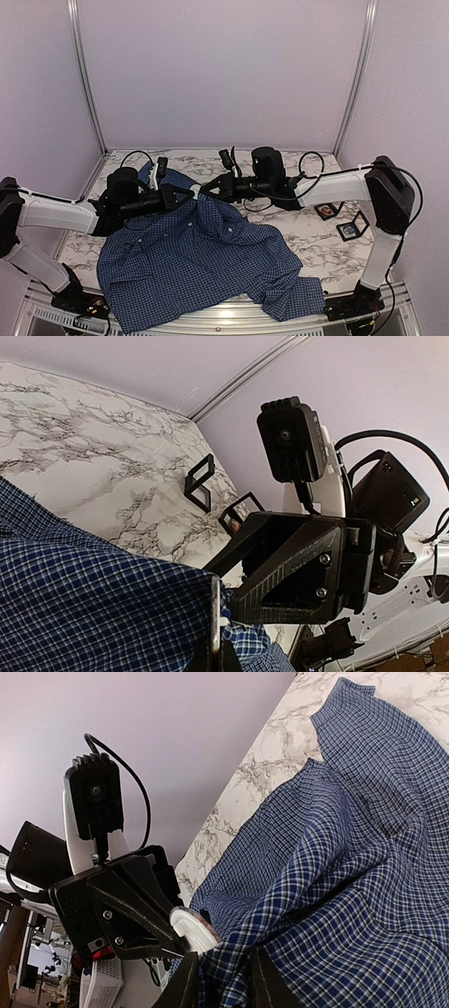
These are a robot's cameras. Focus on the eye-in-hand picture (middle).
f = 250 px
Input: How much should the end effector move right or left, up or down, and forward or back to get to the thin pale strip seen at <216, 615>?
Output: Right 0.0 centimeters, then up 1.8 centimeters, then forward 0.3 centimeters.
